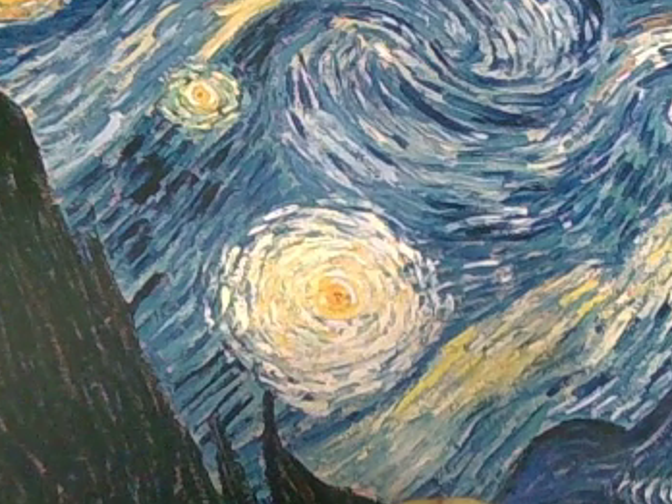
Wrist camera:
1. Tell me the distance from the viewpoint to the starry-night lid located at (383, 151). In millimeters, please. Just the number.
122
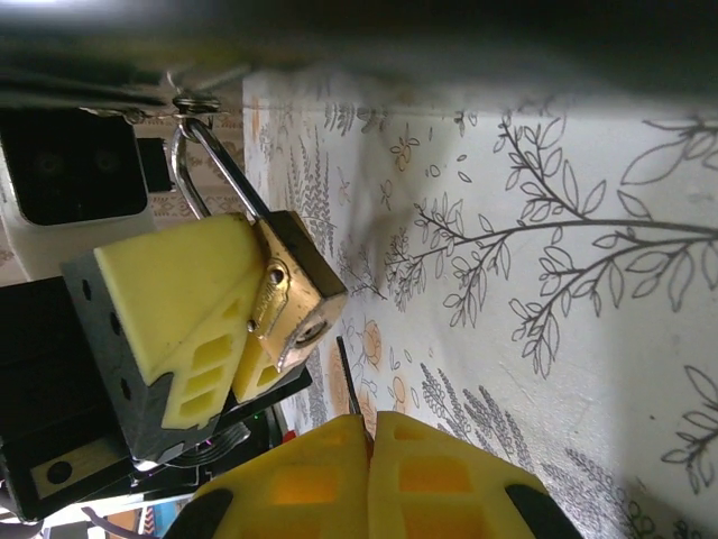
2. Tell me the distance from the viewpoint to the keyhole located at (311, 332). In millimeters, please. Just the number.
104
